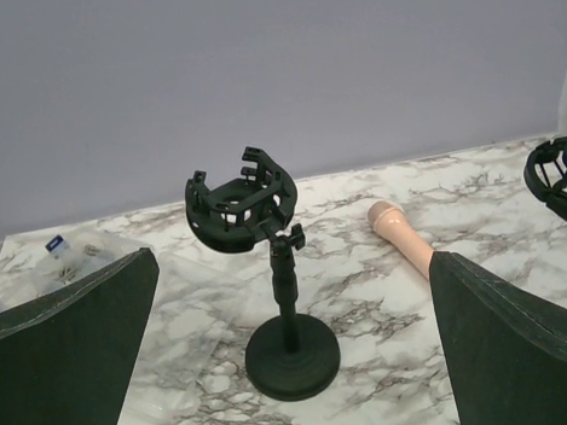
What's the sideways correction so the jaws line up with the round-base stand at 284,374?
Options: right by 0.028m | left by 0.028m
left by 0.028m
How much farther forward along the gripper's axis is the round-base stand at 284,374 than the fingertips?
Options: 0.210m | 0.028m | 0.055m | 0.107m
0.107m
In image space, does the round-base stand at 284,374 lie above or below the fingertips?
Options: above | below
below
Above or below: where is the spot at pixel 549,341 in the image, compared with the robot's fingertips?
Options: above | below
below
